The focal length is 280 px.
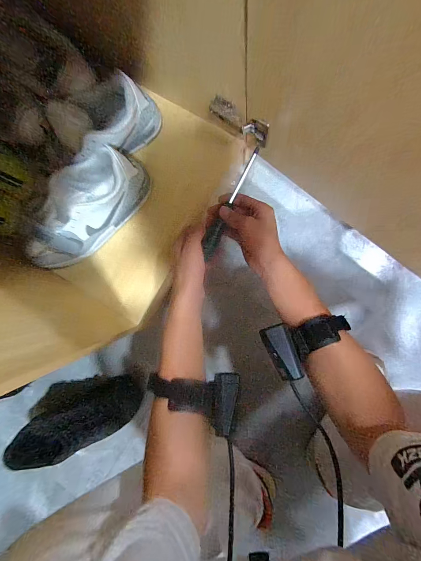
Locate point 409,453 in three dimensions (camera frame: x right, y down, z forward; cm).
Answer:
(17.7, 15.4, 24.5)

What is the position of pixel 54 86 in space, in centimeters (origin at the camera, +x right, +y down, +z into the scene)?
(-25.0, -31.2, 44.2)

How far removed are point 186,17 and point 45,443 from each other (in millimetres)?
889

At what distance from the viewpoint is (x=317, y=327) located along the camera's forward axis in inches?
13.68

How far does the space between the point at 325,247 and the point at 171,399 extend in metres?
0.43

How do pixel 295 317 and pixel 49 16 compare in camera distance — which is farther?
pixel 49 16

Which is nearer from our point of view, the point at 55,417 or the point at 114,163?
the point at 114,163

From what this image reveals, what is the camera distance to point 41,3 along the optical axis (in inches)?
15.58

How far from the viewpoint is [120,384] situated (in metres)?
0.62

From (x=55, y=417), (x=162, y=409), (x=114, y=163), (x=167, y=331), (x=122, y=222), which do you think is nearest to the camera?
(x=162, y=409)

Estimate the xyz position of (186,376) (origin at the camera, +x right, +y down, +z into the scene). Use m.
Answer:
(-0.030, 0.119, 0.340)

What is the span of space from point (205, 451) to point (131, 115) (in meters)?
0.48

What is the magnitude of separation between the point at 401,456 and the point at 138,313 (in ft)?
1.36

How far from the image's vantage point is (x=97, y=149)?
0.43 m

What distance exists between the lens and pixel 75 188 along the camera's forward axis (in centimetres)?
46.2

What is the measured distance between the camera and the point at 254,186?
0.58 m

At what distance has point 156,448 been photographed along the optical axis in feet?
1.00

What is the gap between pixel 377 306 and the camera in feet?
1.84

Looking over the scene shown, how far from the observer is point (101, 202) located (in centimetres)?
43.3

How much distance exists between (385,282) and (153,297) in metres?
0.46

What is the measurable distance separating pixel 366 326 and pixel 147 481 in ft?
1.61

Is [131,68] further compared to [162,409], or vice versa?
[131,68]

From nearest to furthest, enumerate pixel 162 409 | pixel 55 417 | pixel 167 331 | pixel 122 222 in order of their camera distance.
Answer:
1. pixel 162 409
2. pixel 167 331
3. pixel 122 222
4. pixel 55 417
